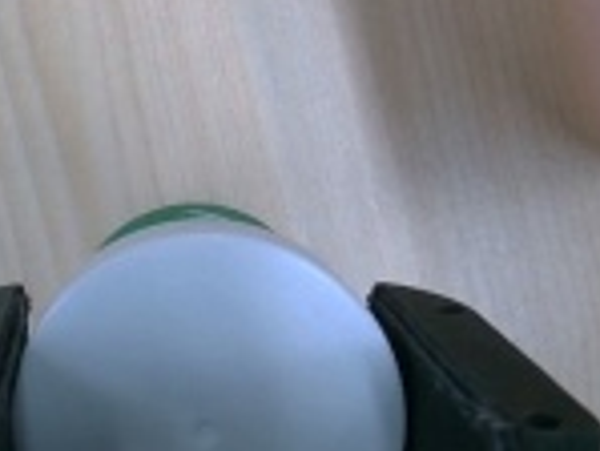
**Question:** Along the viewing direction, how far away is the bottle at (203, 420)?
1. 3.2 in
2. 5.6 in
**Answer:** 1

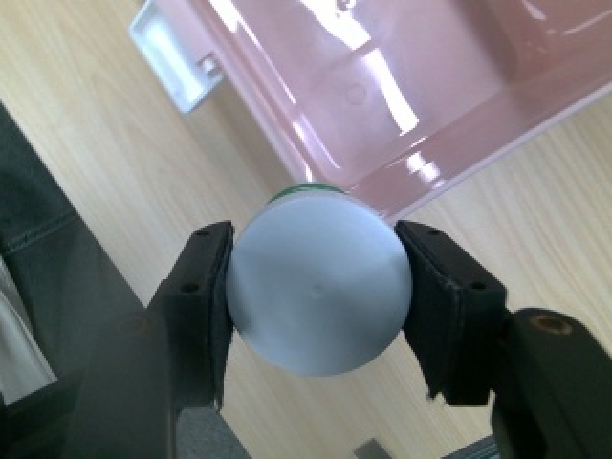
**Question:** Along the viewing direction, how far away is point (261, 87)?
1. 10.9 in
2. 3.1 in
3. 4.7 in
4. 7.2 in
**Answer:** 1

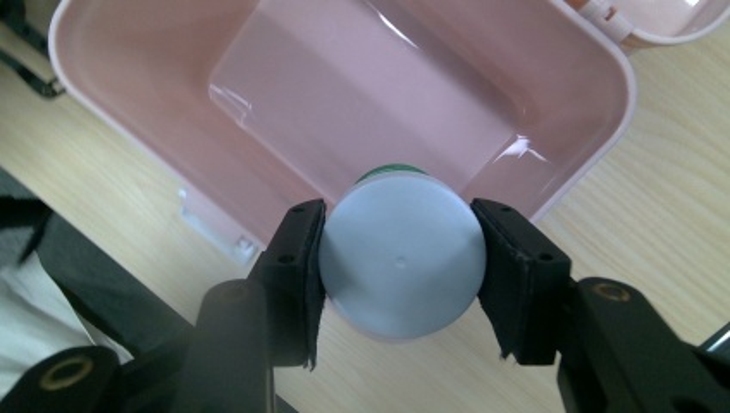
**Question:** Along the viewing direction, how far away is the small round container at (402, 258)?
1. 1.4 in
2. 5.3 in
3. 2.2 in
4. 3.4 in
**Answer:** 4

